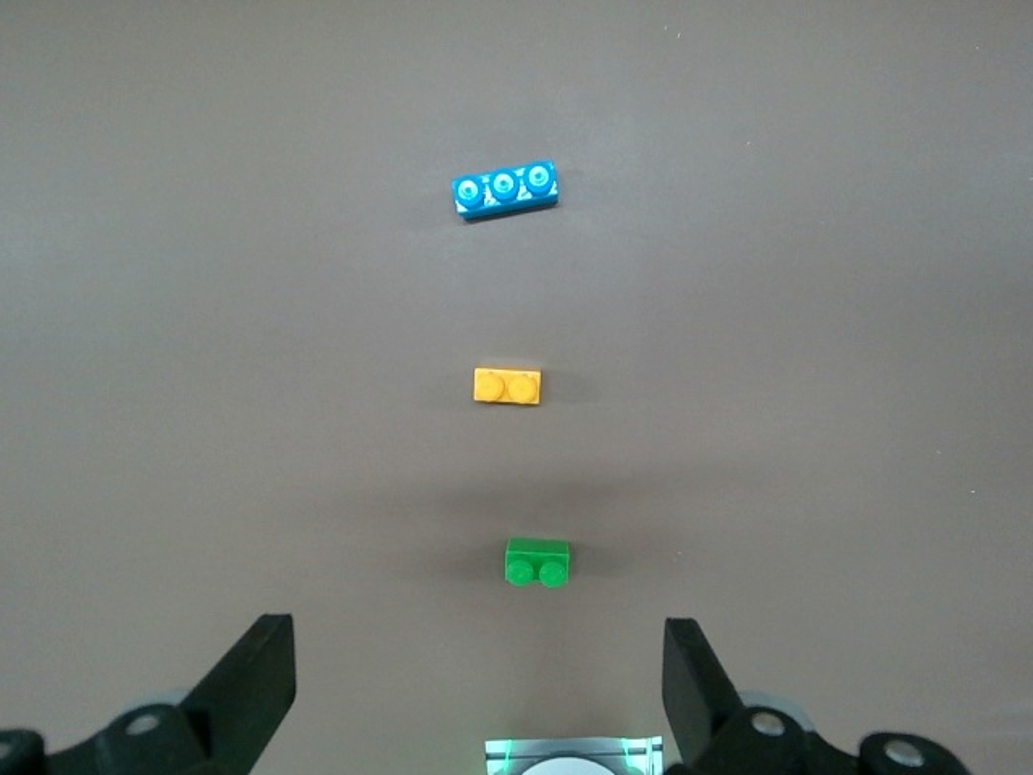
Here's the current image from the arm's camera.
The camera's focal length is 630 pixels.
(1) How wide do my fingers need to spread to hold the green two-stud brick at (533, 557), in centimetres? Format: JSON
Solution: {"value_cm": 4.0}
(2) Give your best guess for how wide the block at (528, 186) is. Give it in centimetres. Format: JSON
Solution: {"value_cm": 4.0}
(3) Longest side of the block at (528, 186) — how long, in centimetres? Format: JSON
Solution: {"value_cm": 9.5}
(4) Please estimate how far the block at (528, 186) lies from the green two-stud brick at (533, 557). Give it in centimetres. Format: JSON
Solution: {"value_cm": 35.4}
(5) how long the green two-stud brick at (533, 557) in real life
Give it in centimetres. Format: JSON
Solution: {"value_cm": 6.2}
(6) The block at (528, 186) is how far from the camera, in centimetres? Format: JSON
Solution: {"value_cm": 56.7}
